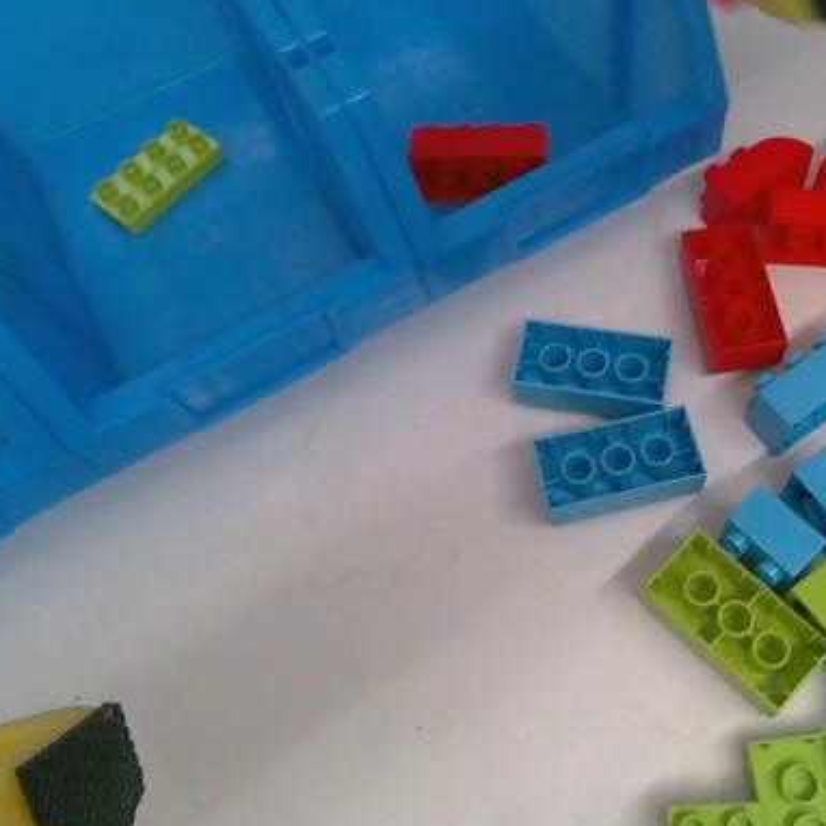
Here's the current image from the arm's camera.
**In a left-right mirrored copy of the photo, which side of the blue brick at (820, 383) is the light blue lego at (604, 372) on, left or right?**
right

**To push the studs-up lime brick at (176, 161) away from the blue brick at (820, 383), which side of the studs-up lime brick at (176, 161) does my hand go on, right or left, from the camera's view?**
right

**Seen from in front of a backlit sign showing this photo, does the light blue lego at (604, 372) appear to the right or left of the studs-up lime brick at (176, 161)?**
right

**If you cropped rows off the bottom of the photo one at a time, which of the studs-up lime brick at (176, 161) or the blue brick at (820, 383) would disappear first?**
the blue brick

